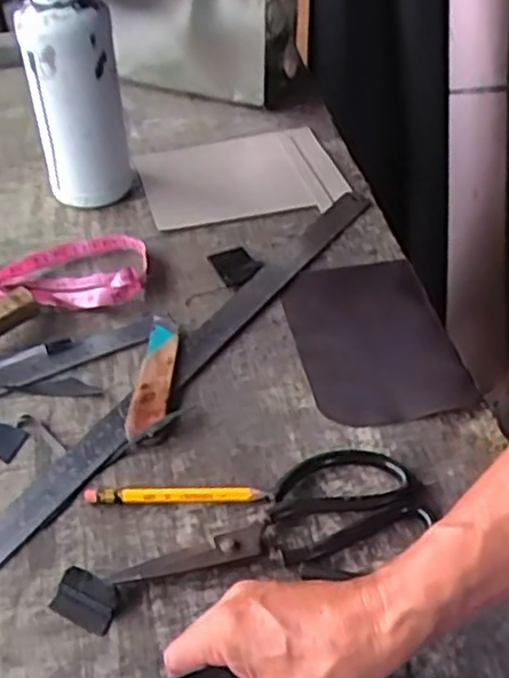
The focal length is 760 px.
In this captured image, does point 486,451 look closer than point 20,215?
Yes

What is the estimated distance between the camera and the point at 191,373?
0.612m

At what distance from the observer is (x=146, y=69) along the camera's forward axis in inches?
40.44

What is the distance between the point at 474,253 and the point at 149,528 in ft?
4.832

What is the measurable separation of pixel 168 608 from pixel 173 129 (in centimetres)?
63.7

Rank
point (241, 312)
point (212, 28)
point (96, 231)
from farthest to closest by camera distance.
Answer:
point (212, 28), point (96, 231), point (241, 312)

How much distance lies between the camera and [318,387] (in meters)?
0.594

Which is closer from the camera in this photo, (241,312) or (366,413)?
(366,413)

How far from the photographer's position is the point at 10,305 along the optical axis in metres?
0.630

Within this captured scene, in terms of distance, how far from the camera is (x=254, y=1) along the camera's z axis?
2.849ft

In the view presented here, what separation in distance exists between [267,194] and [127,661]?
505 mm

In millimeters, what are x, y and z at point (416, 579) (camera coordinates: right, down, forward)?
(76, 113, 354)

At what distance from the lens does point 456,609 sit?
35.0 centimetres

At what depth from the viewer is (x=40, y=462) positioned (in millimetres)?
547

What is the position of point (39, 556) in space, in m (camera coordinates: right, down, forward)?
(-0.142, 0.144, 0.486)

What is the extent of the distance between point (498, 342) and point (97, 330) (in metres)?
1.508

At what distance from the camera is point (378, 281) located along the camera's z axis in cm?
70.4

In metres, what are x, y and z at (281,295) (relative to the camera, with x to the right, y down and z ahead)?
(0.023, -0.038, 0.674)

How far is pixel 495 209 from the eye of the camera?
1.798 metres

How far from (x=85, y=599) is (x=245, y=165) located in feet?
1.772

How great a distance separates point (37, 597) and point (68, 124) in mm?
465

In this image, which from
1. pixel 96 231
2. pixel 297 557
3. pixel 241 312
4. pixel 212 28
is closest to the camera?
pixel 297 557
